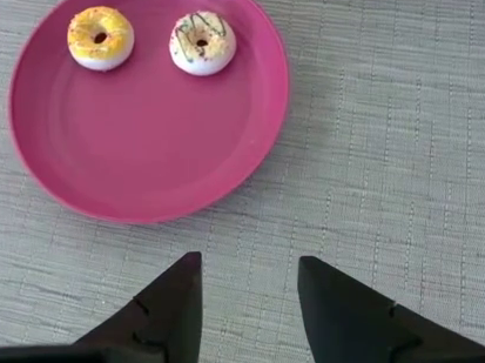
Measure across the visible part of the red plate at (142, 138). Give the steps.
Real size ≈ 19.9 cm
Edge pixels: (9, 106), (285, 106)
Apparent size = 285 − 9 = 276 px
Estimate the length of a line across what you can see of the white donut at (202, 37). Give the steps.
Real size ≈ 4.9 cm
Edge pixels: (169, 43), (235, 43)
Apparent size = 235 − 169 = 66 px
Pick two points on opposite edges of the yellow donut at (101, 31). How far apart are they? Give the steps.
Real size ≈ 4.9 cm
Edge pixels: (67, 38), (133, 38)
Apparent size = 133 − 67 = 66 px
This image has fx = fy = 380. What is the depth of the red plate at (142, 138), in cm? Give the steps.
Distance = focal length × real size / apparent size = 380 × 19.9 / 276 = 27.4 cm
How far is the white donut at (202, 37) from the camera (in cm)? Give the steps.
Distance = focal length × real size / apparent size = 380 × 4.9 / 66 = 28.2 cm
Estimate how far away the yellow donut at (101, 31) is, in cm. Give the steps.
Distance = focal length × real size / apparent size = 380 × 4.9 / 66 = 28.2 cm
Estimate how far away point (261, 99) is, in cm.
27.9
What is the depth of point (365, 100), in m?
0.280
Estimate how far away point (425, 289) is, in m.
0.249
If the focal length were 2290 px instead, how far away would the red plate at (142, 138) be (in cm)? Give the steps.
Distance = focal length × real size / apparent size = 2290 × 19.9 / 276 = 165.1 cm
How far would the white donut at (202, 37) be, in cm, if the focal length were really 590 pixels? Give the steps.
Distance = focal length × real size / apparent size = 590 × 4.9 / 66 = 43.8 cm
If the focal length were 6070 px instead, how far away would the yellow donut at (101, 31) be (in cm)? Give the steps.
Distance = focal length × real size / apparent size = 6070 × 4.9 / 66 = 450.7 cm
